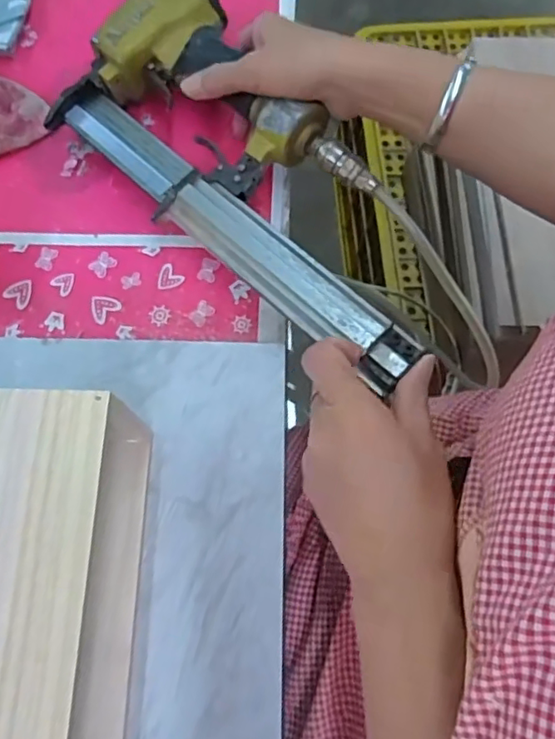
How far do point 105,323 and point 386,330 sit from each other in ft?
0.675

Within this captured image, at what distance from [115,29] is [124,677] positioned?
447 millimetres

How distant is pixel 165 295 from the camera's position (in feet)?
1.441

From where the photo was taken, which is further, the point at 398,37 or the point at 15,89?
the point at 398,37

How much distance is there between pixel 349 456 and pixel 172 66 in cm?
32.9

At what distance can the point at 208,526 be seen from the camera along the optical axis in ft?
1.299

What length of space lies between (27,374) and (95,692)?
198 millimetres

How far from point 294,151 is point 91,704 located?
1.214 feet

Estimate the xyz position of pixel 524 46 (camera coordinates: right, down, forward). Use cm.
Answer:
(28.0, -36.9, 64.5)

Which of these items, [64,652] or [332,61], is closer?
[64,652]

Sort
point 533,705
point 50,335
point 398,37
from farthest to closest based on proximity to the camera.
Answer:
point 398,37, point 50,335, point 533,705

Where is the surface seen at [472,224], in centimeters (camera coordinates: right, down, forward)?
(20.6, -15.7, 62.4)

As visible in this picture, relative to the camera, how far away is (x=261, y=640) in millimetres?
381

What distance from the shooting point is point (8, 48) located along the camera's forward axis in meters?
0.488

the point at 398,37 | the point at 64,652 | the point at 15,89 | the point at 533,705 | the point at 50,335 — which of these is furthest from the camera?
the point at 398,37

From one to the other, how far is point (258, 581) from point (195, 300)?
19.6cm

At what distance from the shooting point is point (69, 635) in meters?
0.265

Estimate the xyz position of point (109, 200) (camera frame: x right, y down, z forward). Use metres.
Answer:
(-0.134, -0.136, 0.459)

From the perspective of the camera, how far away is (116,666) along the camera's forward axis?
14.51 inches

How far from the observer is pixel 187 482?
0.399m

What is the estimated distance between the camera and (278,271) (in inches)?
15.06

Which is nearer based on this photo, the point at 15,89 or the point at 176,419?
the point at 176,419

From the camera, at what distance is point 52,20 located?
508 millimetres
